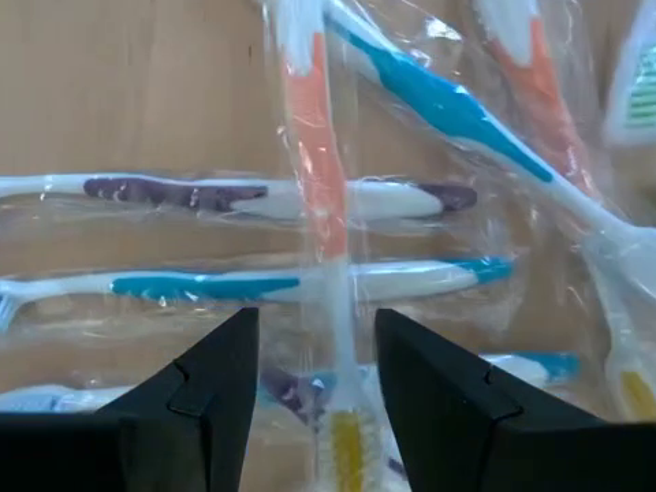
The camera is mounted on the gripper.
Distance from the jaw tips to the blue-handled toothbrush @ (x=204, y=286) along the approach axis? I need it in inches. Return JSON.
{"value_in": 1.0}

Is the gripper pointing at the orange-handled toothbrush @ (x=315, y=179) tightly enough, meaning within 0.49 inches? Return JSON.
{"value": false}

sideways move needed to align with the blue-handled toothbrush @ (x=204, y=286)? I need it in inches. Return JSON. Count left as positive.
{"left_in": 1.2}

